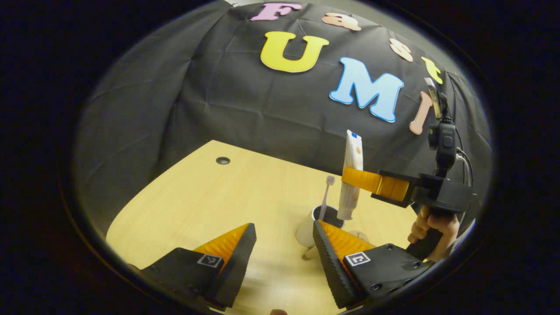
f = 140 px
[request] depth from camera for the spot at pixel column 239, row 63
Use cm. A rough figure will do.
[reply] 52 centimetres.
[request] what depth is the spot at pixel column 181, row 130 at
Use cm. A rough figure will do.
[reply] 74 centimetres.
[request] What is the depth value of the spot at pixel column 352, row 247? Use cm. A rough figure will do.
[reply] 8 centimetres.
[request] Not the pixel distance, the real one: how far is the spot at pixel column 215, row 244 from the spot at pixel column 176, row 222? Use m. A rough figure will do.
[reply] 0.24 metres.
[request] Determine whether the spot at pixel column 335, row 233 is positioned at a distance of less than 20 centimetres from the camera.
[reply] Yes.
